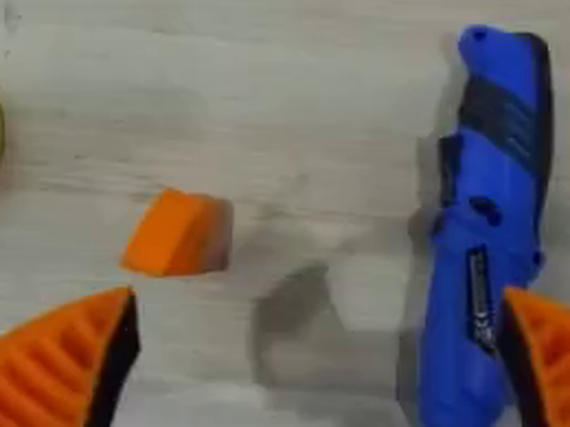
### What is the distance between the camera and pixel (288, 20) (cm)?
42.3

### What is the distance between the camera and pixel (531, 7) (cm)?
41.4

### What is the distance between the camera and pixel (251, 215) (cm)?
41.9

